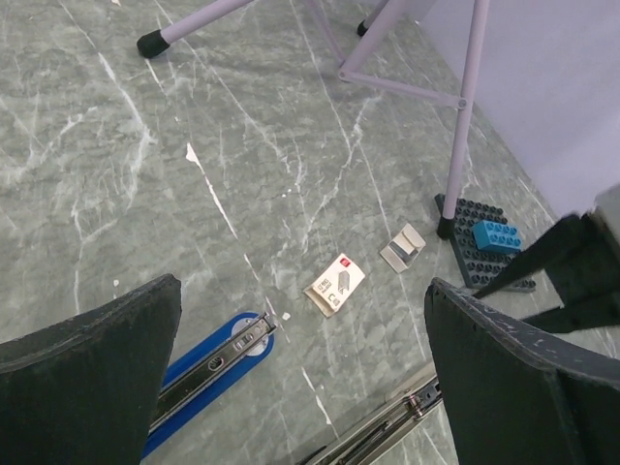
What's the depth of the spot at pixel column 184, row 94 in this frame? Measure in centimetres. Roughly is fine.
About 40 centimetres
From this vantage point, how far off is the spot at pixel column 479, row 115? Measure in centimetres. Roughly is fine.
About 76 centimetres
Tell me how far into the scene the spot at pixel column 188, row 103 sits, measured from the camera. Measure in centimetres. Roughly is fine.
About 40 centimetres
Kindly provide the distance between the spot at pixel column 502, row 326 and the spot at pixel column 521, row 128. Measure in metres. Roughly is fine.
About 0.78 metres
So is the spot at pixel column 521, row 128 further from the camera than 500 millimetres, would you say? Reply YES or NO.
YES
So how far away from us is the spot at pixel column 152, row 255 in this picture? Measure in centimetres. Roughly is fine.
About 31 centimetres
